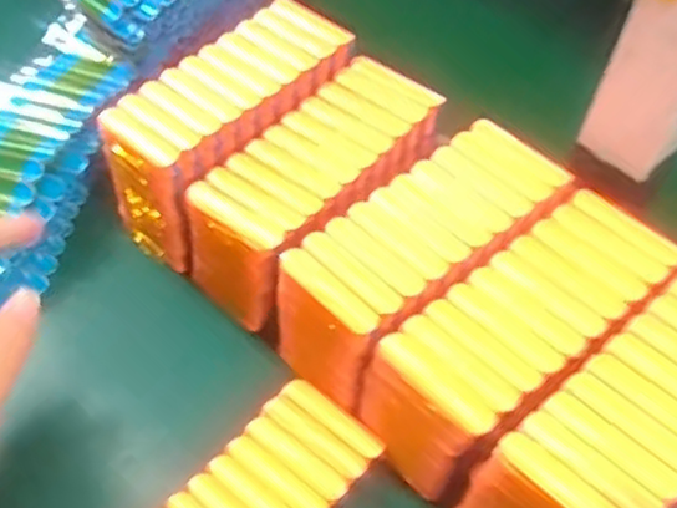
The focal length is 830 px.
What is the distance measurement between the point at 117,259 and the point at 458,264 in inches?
9.24

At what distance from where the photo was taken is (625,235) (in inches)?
17.68

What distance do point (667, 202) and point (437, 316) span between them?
1.777ft

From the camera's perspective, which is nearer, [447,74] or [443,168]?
[443,168]

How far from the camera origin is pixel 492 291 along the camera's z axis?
42.1cm

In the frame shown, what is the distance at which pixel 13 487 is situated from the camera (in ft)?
1.530

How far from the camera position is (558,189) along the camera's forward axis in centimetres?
46.5

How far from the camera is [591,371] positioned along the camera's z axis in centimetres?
39.3

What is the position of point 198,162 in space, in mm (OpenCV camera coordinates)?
(-80, -51, 471)

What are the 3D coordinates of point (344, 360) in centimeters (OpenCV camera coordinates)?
(0.2, 5.5, 42.4)

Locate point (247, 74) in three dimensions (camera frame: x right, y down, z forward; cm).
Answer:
(-6.0, -11.3, 53.6)

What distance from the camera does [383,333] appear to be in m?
0.403

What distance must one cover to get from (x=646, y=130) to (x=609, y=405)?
14.6 cm

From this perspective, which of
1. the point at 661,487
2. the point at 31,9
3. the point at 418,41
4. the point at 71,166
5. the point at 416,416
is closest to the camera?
the point at 661,487

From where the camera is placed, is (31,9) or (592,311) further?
(31,9)

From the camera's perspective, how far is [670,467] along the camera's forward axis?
36.1 centimetres

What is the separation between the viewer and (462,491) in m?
0.421

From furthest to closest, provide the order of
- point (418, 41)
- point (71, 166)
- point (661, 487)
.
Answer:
1. point (418, 41)
2. point (71, 166)
3. point (661, 487)

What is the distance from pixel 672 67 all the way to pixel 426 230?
0.133 metres

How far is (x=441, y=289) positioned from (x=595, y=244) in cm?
8.5

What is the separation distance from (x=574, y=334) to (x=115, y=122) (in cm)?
28.4

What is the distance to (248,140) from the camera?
49.5 centimetres
